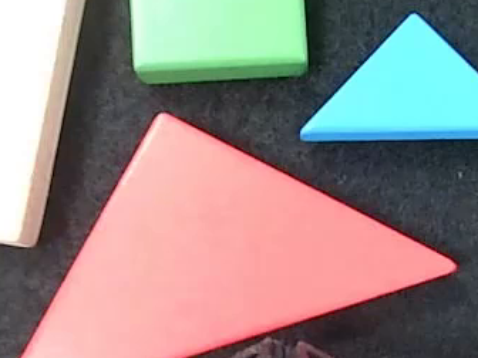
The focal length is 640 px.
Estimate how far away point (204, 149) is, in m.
0.130
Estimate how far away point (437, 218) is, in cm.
13.8
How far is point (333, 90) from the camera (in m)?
0.139
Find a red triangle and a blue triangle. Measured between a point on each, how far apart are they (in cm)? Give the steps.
Red triangle: pixel (214, 262), depth ≈ 12.9 cm
Blue triangle: pixel (418, 90), depth ≈ 13.1 cm
Difference across the image ≈ 5.4 cm
Depth difference = 13.1 - 12.9 = 0.2 cm
Straight-line distance = √(difference across the image² + depth difference²) = √(5.4² + 0.2²) = 5.4 cm
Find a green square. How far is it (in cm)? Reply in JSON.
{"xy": [218, 7], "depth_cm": 13.1}
